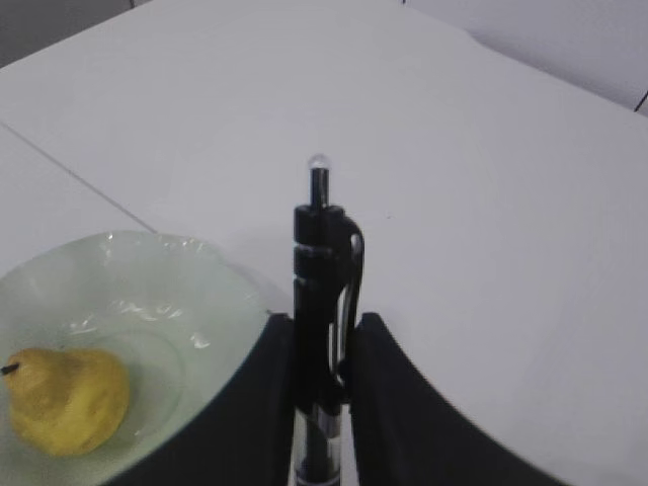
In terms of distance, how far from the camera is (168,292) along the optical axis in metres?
0.424

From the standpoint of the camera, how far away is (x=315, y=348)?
0.352 ft

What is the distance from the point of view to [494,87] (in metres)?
0.715

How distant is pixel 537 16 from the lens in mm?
742

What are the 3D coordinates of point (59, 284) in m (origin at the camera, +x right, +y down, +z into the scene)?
(-0.212, 0.048, 0.399)

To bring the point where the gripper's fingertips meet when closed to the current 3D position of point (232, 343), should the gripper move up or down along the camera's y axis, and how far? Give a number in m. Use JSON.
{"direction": "down", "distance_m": 0.069}

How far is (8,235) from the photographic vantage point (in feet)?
1.542

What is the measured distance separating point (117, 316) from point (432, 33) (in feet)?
2.095

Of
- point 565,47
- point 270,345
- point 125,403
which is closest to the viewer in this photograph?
point 270,345

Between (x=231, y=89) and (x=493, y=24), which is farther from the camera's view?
(x=493, y=24)

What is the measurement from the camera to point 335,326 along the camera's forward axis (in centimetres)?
10.7

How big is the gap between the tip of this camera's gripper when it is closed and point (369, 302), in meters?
0.347

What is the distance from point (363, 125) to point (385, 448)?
1.917 ft

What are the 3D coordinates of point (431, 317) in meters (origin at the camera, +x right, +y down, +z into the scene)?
(0.097, 0.087, 0.459)

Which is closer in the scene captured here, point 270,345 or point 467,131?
point 270,345

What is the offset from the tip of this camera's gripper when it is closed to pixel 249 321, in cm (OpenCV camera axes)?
(-5.8, 5.1, 26.4)

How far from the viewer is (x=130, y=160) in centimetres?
55.1

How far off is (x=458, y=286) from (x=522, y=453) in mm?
153

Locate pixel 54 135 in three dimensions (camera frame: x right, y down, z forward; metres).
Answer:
(-0.306, -0.099, 0.564)

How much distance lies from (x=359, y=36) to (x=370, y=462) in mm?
757

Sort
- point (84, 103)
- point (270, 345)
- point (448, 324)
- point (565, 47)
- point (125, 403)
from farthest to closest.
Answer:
point (565, 47), point (84, 103), point (448, 324), point (125, 403), point (270, 345)

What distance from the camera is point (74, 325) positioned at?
407 millimetres

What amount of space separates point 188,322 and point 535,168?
443mm

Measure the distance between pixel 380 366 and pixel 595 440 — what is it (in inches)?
15.75

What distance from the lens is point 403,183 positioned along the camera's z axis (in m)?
0.570

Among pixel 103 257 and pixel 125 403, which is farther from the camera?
pixel 103 257

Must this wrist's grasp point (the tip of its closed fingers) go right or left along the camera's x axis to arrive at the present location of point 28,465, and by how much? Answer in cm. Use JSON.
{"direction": "left", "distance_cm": 19.8}
